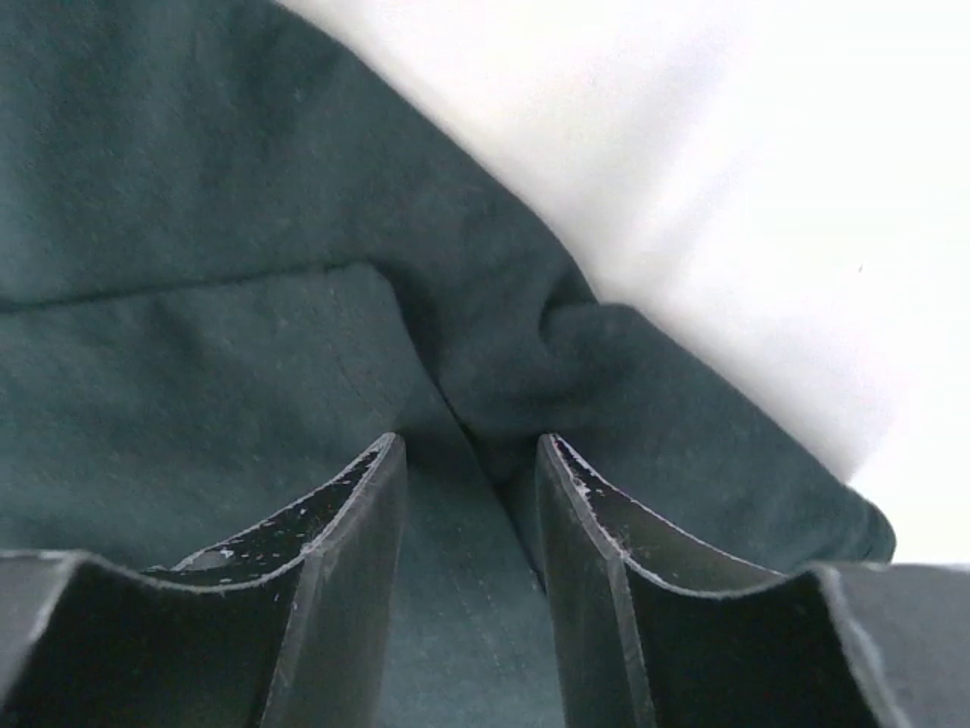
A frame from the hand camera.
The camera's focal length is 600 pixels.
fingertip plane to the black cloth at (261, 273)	0.032 metres.
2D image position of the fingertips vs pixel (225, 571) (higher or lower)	Higher.
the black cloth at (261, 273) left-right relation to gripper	Left.
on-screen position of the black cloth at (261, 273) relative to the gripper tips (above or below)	Above.
